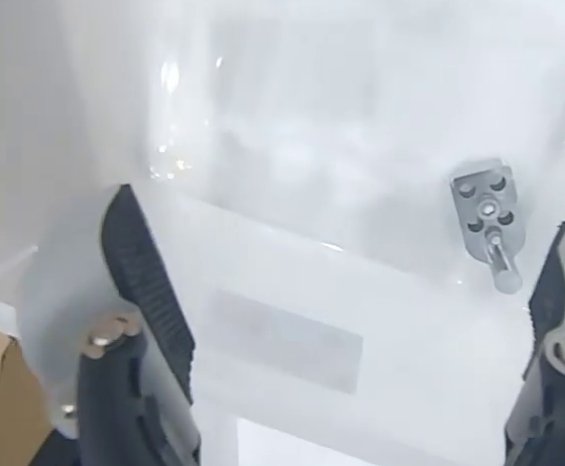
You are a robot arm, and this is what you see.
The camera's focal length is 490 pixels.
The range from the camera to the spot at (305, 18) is 18 centimeters.
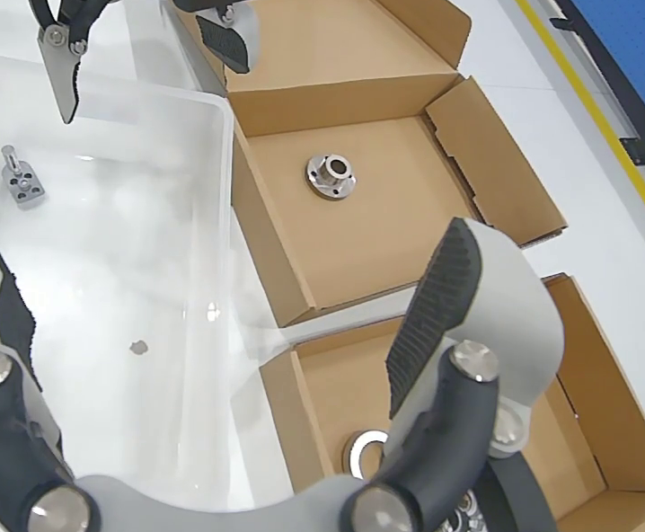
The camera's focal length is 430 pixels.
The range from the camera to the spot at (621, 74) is 155 centimeters.
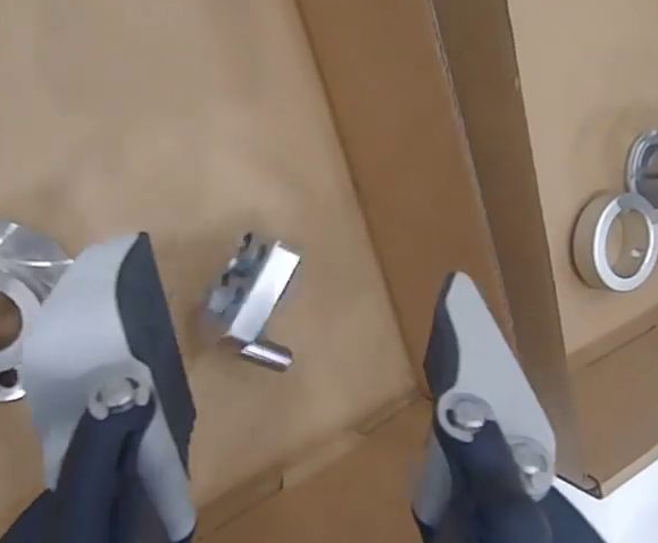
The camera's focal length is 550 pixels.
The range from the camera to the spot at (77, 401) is 9 centimeters.
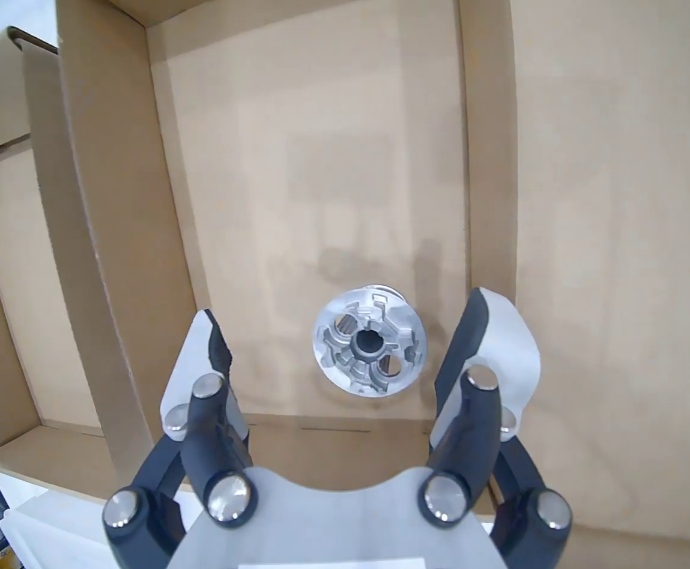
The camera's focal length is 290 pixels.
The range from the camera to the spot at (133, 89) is 18 centimeters.
